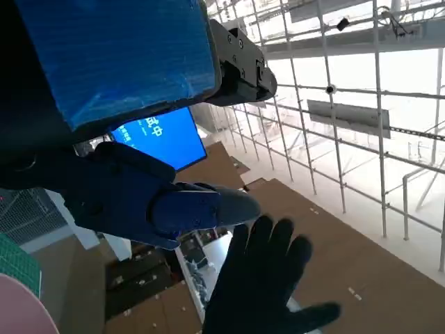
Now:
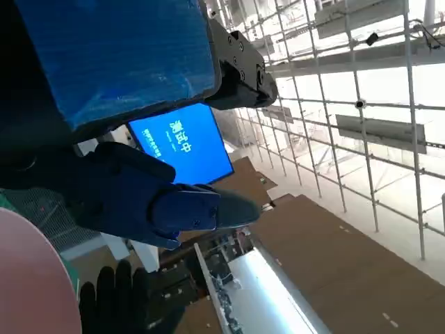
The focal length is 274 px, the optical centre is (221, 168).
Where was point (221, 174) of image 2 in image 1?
[194, 158]
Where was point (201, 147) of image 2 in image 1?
[174, 131]
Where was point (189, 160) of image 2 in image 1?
[162, 144]
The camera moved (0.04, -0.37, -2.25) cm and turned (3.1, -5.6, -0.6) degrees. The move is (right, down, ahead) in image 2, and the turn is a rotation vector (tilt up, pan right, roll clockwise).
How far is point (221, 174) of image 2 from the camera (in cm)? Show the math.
In image 1: (194, 158)
Lens distortion: small
Corrected for the turn = (194, 158) rotated by (-3.1, 5.6, 0.6) degrees = (221, 173)
Shift in y = 173 - 174 = -1 px, too small to triangulate
Estimated depth ~ 113.1 cm
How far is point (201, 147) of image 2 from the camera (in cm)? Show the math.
In image 1: (174, 131)
Lens distortion: small
Corrected for the turn = (174, 131) rotated by (-3.1, 5.6, 0.6) degrees = (202, 146)
Shift in x = 202 - 201 = 1 px, too small to triangulate
Estimated depth ~ 108.9 cm
